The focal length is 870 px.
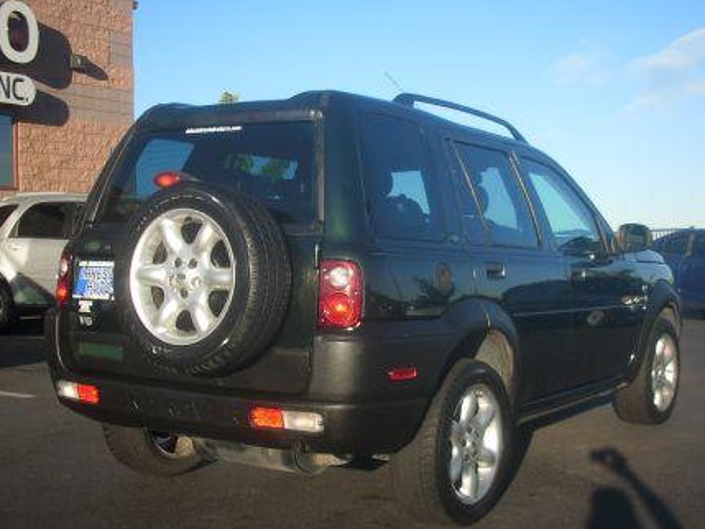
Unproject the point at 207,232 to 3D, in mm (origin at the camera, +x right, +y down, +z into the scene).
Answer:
(-592, -132, 3594)

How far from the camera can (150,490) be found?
462 centimetres

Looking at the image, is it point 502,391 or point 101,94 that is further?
point 101,94

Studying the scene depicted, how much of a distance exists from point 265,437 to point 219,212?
94 cm

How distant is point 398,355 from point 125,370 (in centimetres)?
127

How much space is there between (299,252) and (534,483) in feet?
7.04

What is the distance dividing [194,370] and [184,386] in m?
0.24

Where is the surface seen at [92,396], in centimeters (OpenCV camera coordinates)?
(-119, 61, 407)

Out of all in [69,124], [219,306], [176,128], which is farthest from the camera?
[69,124]

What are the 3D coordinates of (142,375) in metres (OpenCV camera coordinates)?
(-0.93, 0.49, 3.91)

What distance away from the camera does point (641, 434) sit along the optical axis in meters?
6.09

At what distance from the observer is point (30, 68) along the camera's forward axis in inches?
650

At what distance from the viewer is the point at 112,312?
4.04 meters

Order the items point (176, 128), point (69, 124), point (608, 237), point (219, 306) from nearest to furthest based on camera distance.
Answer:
point (219, 306) → point (176, 128) → point (608, 237) → point (69, 124)

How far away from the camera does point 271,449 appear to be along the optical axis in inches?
147

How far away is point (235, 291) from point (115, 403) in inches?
37.6

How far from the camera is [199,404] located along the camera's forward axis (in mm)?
3690

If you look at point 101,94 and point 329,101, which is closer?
point 329,101

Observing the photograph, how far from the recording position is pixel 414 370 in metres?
3.69

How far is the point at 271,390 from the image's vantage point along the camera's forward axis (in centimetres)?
356

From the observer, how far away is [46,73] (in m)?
16.8

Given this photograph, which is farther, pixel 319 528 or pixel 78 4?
pixel 78 4

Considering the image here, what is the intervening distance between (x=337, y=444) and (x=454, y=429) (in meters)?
0.72
